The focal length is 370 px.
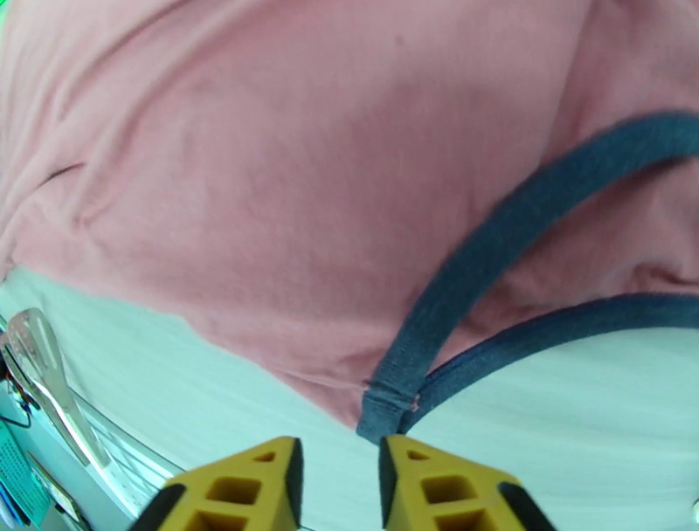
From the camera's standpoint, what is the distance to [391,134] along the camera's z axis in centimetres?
11.6

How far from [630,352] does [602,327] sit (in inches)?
0.87

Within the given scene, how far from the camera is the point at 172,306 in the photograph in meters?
0.162

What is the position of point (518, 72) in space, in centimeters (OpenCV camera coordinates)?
(5.7, -6.5, 9.8)

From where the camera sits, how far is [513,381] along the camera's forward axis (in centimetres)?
12.8

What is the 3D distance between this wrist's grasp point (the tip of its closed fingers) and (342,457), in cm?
8.3

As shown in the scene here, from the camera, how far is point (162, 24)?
0.407ft

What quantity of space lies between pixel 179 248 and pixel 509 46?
0.509 feet

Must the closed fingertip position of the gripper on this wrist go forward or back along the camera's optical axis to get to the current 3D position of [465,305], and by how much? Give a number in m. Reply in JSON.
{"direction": "forward", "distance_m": 0.032}

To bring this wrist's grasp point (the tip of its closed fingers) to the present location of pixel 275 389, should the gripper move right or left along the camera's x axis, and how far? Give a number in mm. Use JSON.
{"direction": "left", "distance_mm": 35}

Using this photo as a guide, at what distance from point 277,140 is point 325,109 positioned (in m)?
0.021

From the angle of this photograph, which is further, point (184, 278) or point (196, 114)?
point (184, 278)

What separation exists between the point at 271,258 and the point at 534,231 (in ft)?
0.316

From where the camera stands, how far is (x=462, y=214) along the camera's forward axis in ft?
0.384

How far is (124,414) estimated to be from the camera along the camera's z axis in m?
0.212

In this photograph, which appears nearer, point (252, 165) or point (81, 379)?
point (252, 165)

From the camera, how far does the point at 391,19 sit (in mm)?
104

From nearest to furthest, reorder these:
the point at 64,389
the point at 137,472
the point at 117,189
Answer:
1. the point at 117,189
2. the point at 64,389
3. the point at 137,472

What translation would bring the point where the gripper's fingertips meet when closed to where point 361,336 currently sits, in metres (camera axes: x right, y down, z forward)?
(0.003, -0.023, 0.050)

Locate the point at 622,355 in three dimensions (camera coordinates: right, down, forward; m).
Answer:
(0.112, 0.035, 0.112)

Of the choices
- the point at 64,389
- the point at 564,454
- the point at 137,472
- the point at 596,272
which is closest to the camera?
the point at 596,272

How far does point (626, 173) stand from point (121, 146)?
0.216 meters

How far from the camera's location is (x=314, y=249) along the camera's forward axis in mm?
135

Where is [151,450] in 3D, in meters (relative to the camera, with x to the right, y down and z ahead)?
(-0.145, 0.133, 0.216)

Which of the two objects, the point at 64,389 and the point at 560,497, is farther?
the point at 64,389

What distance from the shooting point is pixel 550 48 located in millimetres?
92

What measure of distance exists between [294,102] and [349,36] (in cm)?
3.2
